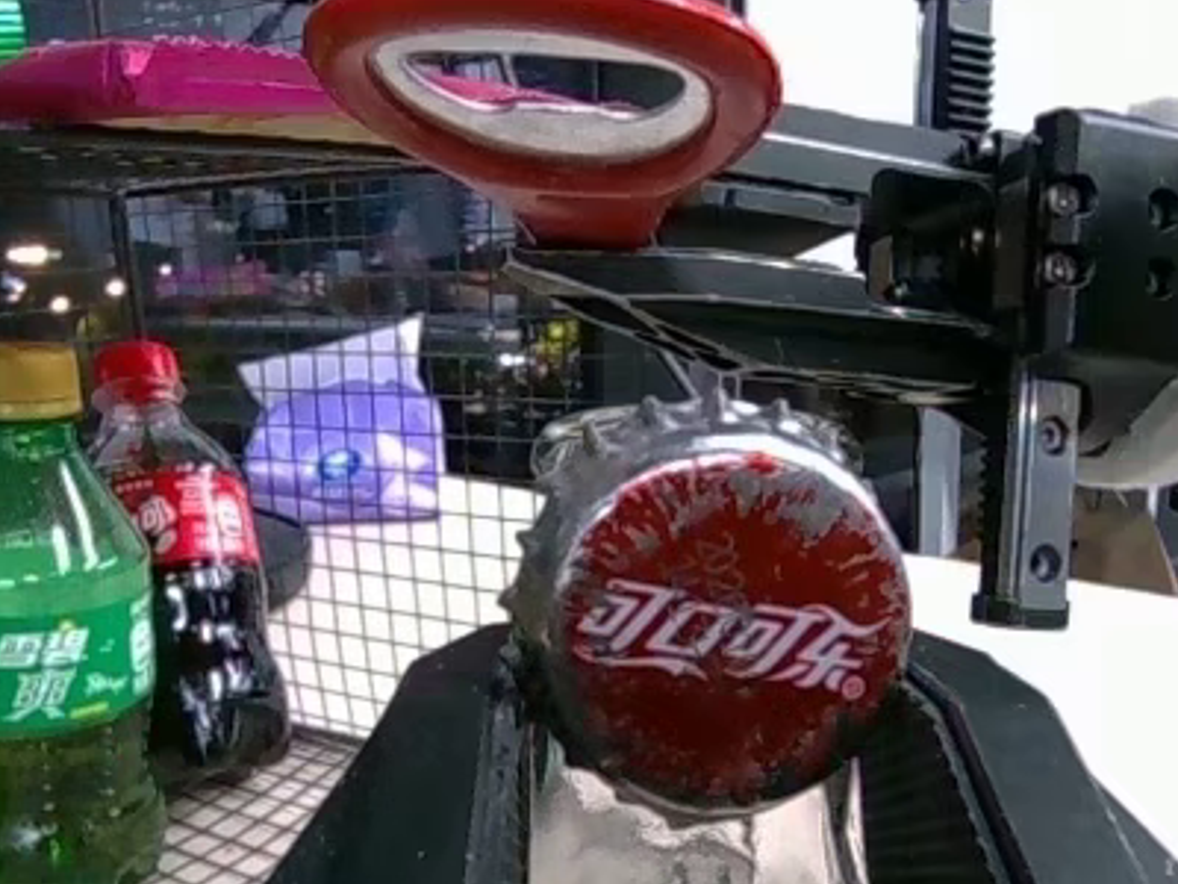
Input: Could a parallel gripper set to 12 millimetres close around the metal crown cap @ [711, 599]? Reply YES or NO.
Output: NO
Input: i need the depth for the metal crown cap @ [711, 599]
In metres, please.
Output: 0.079
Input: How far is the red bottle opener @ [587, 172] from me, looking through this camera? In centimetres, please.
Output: 12.2
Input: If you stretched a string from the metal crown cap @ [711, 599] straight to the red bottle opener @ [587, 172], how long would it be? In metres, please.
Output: 0.062
